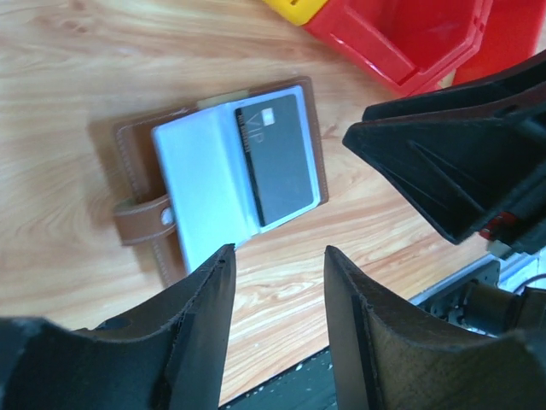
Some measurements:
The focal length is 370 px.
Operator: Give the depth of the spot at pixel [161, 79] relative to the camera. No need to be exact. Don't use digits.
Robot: two hundred twenty millimetres
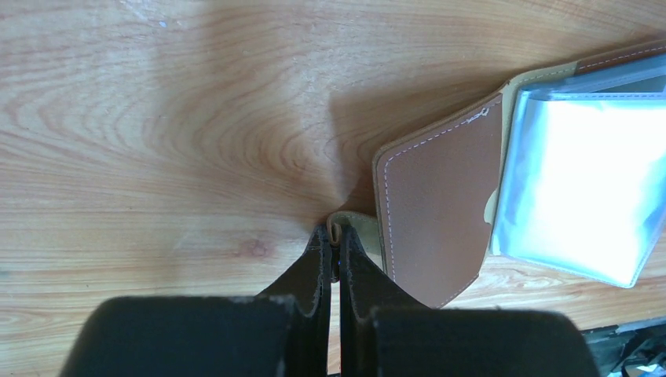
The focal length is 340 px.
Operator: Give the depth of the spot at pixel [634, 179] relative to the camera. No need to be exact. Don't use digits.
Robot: one hundred thirty-three millimetres
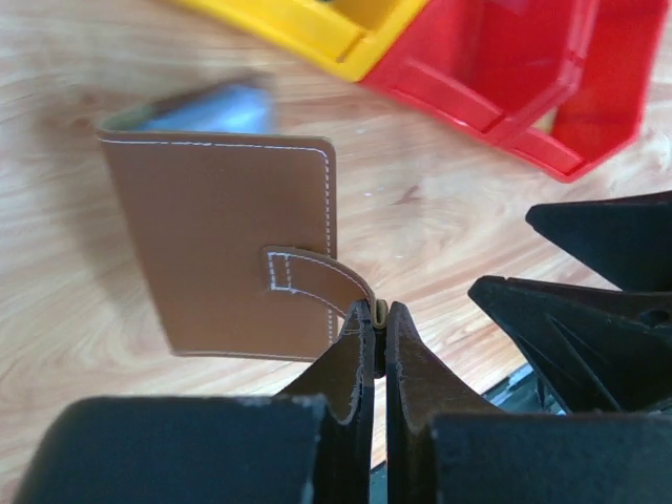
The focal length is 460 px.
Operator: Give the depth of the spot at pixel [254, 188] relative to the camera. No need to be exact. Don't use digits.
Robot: one hundred sixty-one millimetres
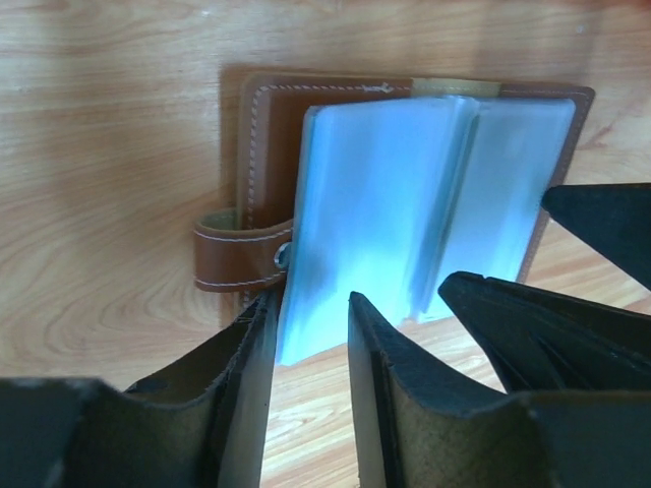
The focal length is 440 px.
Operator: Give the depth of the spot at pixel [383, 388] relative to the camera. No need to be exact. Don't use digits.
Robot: seventy-five millimetres
